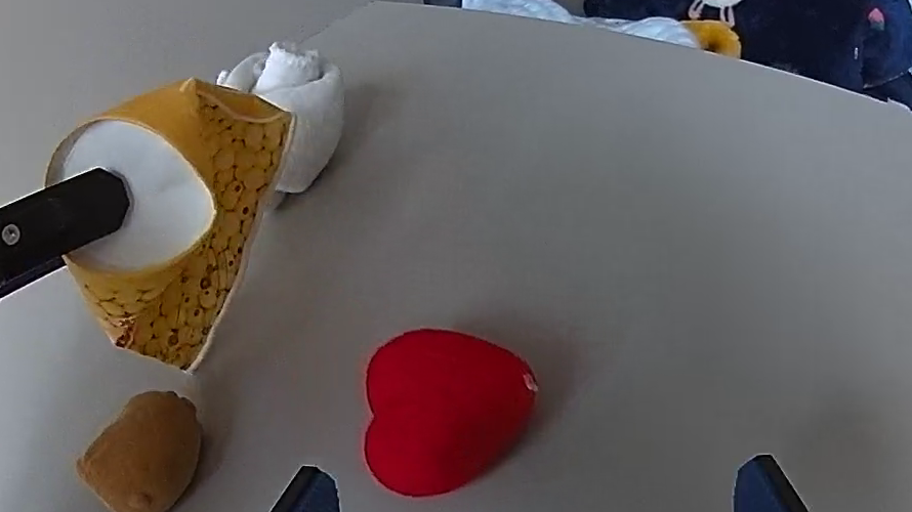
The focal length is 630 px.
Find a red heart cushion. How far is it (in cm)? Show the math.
Location: (446, 410)
Endpoints: (368, 411), (533, 416)
Span in pixels = √((533 − 368)² + (416 − 411)²) = 165 px
True span ≈ 4.3 cm
Distance from the camera = focal length × true span / span in pixels = 630 × 4.3 / 165 = 16.4 cm
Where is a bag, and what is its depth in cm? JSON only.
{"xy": [172, 225], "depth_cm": 15.2}
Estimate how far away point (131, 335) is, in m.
0.170
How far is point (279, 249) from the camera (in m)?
0.245
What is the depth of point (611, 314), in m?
0.190
